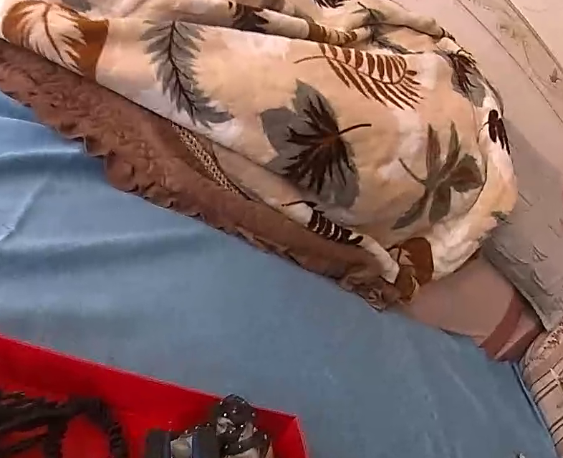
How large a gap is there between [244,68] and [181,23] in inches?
3.26

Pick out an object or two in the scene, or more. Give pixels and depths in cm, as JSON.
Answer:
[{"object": "folded leaf-print blanket", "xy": [222, 61], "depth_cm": 42.1}, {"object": "red tray", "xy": [43, 352], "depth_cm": 18.6}]

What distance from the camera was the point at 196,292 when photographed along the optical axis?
0.363 m

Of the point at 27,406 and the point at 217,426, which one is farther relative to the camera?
the point at 217,426

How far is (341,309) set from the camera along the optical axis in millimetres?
515

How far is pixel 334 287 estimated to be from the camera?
0.555 meters

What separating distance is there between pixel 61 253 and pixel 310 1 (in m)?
0.581

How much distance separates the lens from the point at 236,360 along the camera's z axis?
0.328m

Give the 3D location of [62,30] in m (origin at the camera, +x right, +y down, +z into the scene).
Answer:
(-0.189, -0.200, 0.351)

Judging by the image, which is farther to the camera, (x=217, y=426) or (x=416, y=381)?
(x=416, y=381)

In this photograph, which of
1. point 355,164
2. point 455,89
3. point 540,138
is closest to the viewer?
point 355,164

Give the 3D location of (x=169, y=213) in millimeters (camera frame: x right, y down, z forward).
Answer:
(-113, -17, 442)

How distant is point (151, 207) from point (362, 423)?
29.2 centimetres

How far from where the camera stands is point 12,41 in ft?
1.151

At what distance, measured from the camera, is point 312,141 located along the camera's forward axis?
0.447 m

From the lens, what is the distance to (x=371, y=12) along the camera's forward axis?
62.0 centimetres

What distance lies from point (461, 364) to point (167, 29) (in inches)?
24.08

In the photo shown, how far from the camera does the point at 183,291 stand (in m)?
0.353
